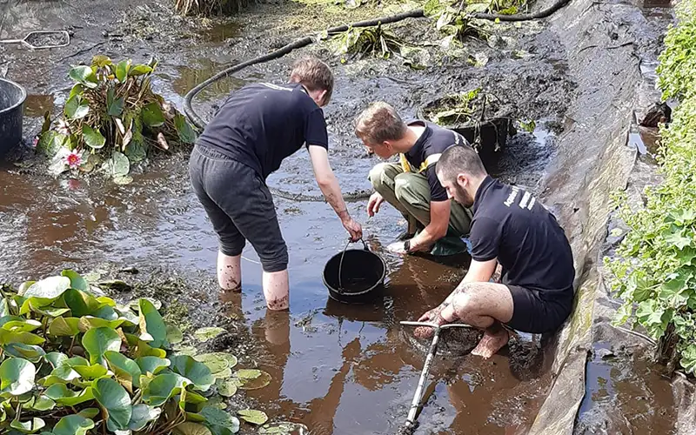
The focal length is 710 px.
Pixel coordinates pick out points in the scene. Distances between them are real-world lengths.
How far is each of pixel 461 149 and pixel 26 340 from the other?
8.32 feet

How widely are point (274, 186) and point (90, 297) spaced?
292 centimetres

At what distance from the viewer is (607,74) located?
26.1ft

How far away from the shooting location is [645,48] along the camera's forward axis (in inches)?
314

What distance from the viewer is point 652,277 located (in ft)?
10.3

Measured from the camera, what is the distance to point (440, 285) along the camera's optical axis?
513 cm

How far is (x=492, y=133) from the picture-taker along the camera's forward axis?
641 cm

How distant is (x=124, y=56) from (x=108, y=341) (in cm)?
731

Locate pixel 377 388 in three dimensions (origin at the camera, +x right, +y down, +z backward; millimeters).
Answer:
(169, 994, -4156)

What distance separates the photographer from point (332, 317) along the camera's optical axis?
15.8 ft

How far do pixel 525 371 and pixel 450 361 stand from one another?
0.44 m

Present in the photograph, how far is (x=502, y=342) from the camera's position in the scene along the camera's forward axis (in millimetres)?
4320

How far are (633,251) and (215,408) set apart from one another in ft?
7.36

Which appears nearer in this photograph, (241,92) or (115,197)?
(241,92)

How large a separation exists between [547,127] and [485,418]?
4.33 m

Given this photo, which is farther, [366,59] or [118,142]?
[366,59]

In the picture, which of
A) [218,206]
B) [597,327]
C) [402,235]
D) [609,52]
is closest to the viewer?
[597,327]

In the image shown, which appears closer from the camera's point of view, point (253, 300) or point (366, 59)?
point (253, 300)

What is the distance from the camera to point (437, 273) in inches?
207

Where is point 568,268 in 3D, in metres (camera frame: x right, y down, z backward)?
(1.26, 0.29, -4.08)

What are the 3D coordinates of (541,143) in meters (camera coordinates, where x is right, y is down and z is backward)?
(1.92, -0.73, -7.09)

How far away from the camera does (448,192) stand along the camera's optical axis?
431cm

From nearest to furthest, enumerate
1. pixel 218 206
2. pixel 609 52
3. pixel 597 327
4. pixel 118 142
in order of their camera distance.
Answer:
pixel 597 327
pixel 218 206
pixel 118 142
pixel 609 52
